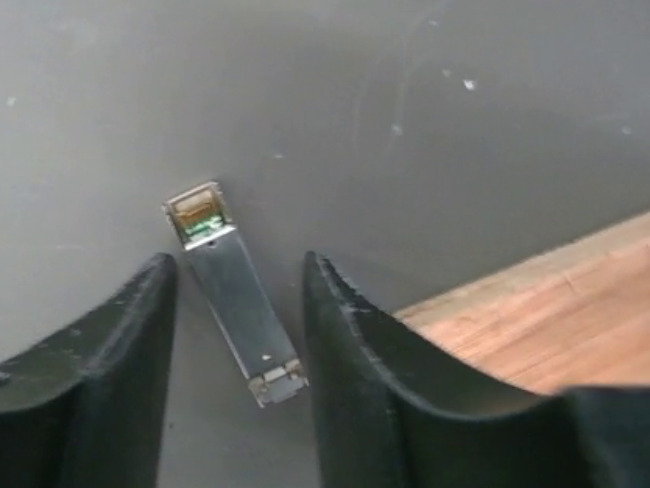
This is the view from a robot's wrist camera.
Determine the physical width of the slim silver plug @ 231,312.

About 14 millimetres across.

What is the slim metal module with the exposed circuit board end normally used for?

It looks like a plug-in network transceiver, which is normally used to connect a cable to networking equipment.

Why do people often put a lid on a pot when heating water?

A lid keeps heat in, so the water boils faster.

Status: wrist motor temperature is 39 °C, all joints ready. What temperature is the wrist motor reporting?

39 °C

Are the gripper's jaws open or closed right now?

The gripper is open, with a gap between its two jaws.

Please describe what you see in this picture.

Two dark gripper fingers reach toward a slim metal module lying on a scuffed grey surface, with a piece of wood at the right.

